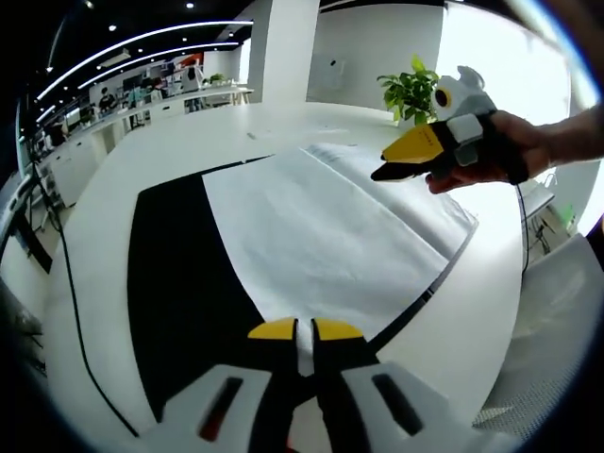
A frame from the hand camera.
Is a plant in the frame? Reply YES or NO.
YES.
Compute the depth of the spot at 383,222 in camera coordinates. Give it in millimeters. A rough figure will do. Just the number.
214
